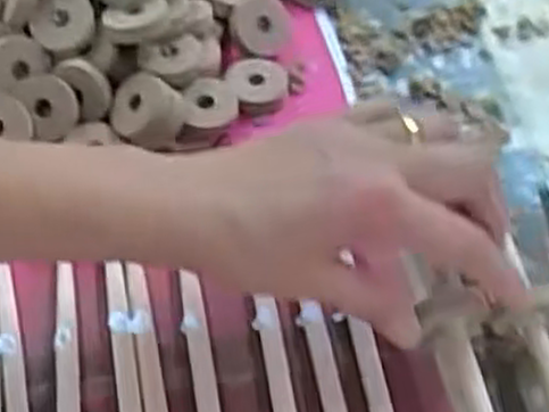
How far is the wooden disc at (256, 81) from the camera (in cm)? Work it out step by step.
Edge pixels: (224, 80), (289, 80)
Real span ≈ 3.7 cm
Apparent span = 289 - 224 = 65 px
Focal length ≈ 900 px
Distance from the camera = focal length * real span / apparent span = 900 * 3.7 / 65 = 51.2 cm
